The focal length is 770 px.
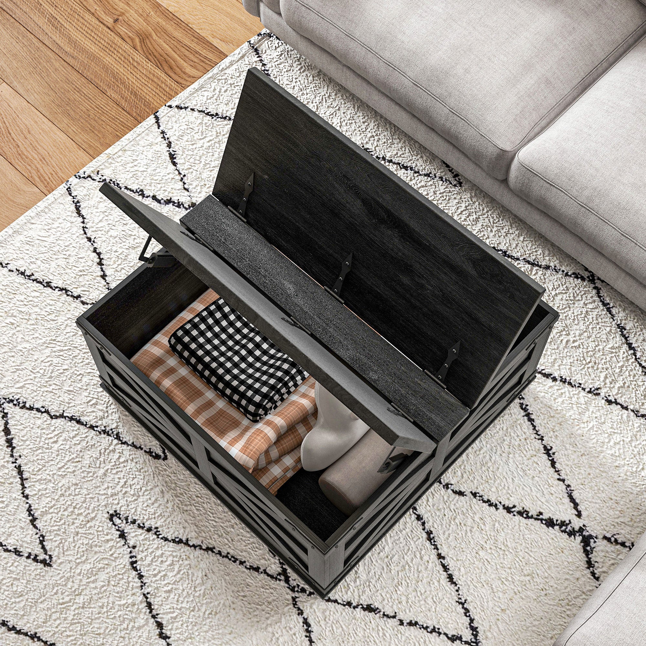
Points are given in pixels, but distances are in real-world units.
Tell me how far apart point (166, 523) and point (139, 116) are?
50.6 inches

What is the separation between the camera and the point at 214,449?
1.46 metres

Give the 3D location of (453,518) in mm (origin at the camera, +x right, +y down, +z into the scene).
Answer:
(304, 454, 1784)

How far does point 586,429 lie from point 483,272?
0.76 meters

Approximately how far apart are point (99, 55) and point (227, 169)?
1.19 metres

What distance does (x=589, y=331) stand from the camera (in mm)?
2018

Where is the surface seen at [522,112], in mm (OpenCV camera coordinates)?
(498, -526, 1925)

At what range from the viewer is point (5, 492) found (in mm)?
1807

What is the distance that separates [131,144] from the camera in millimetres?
2307

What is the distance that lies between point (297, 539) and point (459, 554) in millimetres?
463

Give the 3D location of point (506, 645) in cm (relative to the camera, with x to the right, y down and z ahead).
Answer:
(39, 69, 164)

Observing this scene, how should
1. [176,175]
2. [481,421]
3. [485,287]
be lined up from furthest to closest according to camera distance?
[176,175], [481,421], [485,287]

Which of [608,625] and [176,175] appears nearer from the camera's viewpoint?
[608,625]

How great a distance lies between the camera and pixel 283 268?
5.08 ft

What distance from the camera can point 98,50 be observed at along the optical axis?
8.27 ft

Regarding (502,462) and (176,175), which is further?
(176,175)

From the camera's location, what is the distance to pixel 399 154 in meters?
2.29

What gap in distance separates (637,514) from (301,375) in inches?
33.3

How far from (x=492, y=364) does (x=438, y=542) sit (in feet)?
1.92

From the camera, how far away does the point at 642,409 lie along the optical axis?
6.27 ft

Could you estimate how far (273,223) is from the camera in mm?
1572

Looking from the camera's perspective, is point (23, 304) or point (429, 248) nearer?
point (429, 248)

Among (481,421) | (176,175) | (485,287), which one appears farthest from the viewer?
(176,175)
